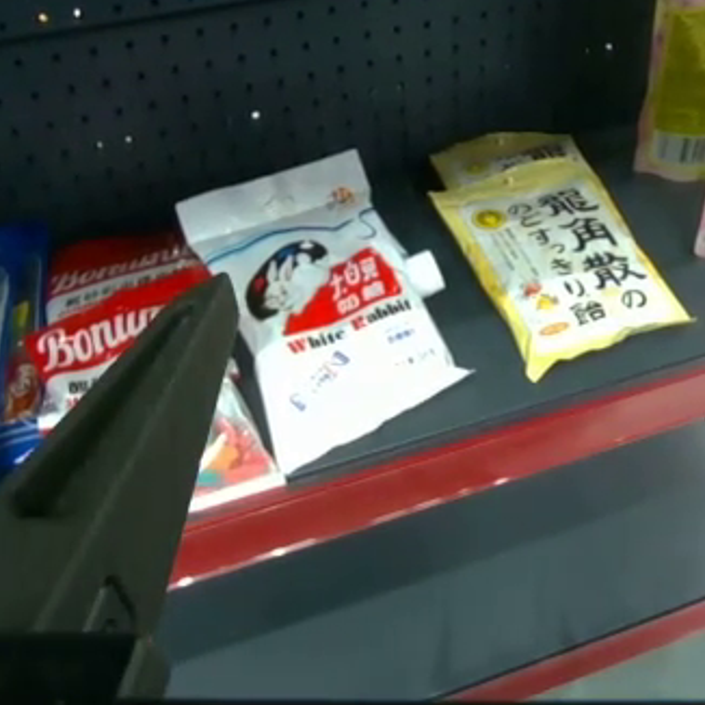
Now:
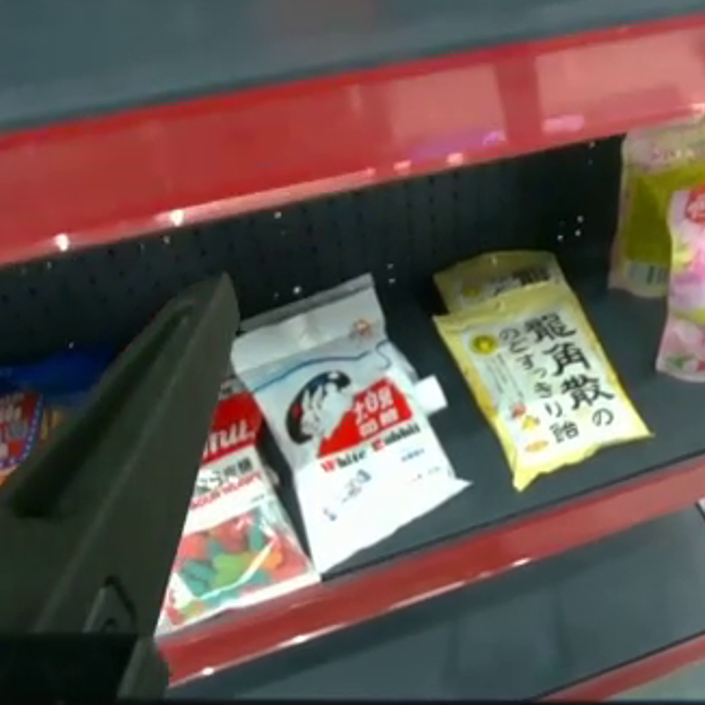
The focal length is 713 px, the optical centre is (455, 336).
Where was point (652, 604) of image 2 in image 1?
[678, 553]
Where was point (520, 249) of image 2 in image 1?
[531, 131]
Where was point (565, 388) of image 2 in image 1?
[588, 265]
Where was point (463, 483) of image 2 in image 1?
[463, 371]
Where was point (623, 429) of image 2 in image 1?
[659, 312]
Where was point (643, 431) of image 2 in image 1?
[682, 316]
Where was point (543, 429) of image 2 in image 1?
[563, 309]
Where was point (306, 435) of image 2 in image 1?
[270, 310]
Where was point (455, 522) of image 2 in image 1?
[452, 417]
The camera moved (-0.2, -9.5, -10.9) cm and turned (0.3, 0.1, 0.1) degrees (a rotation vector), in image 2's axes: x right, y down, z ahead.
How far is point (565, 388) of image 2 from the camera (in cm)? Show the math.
In image 1: (588, 265)
Lens distortion: small
With the camera's turn undone = (588, 265) rotated by (-0.3, -0.1, -0.1) degrees = (587, 269)
Parallax in y = 269 - 388 = -119 px
Pixels from centre = 269 - 336 = -67 px
Depth = (focal length · move down - pixels from centre · move ahead) / parallax = (713 · (-9.5) - (-67) · (-10.9)) / (-119) = (-6773.5 - 730.3) / (-119) = -7503.8 / (-119) = 63.1 cm
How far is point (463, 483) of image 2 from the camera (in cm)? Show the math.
In image 1: (463, 371)
Lens distortion: small
With the camera's turn undone = (463, 371) rotated by (-0.3, -0.1, -0.1) degrees = (462, 375)
Parallax in y = 375 - 483 = -108 px
Pixels from centre = 375 - 336 = 39 px
Depth = (focal length · move down - pixels from centre · move ahead) / parallax = (713 · (-9.5) - 39 · (-10.9)) / (-108) = (-6773.5 - (-425.1)) / (-108) = -6348.4 / (-108) = 58.8 cm
